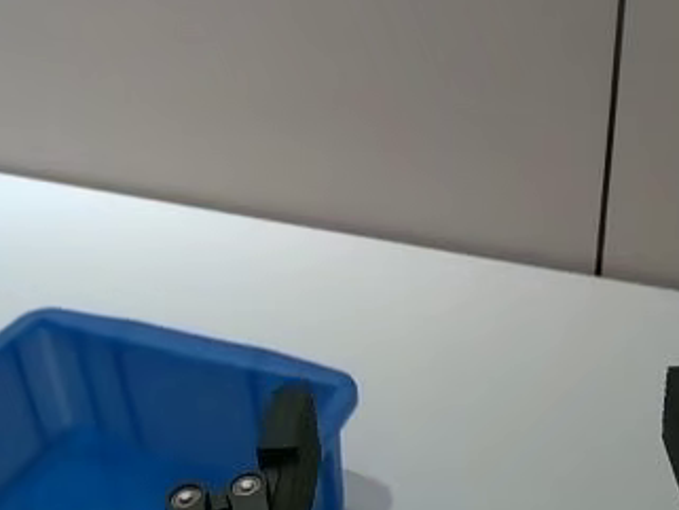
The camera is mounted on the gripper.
> How far is pixel (x=191, y=24) from where the picture was taken? Round it.
approximately 0.61 m
> How much distance separates the camera from pixel (x=491, y=83)? Round it.
approximately 0.54 m
> Now find how far pixel (x=491, y=83) is from pixel (x=417, y=51). Round it.
approximately 0.05 m
> Depth estimate for pixel (x=292, y=447), please. Round it.
approximately 0.16 m
